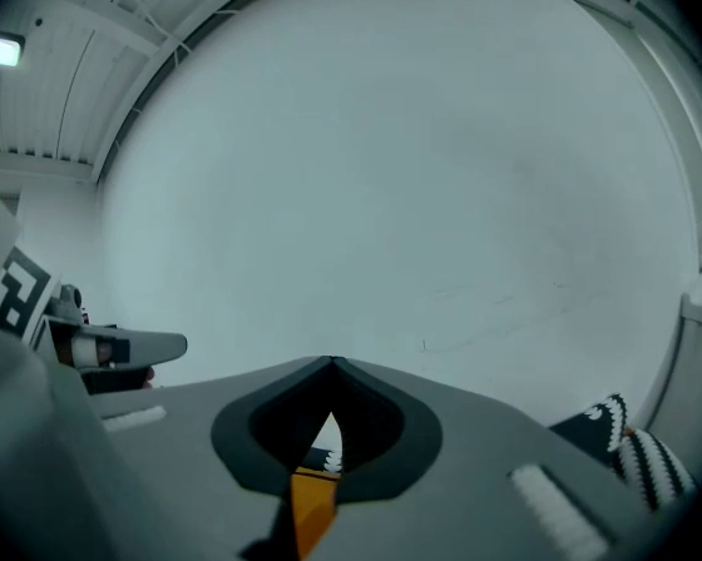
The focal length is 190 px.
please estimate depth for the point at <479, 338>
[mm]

309 millimeters

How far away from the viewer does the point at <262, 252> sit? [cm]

40.1 centimeters

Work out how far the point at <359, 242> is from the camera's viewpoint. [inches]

13.5 inches

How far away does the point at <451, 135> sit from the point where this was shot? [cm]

27.4 centimeters

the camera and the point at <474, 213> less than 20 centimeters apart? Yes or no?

no

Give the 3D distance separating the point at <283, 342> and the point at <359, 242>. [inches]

11.2 inches

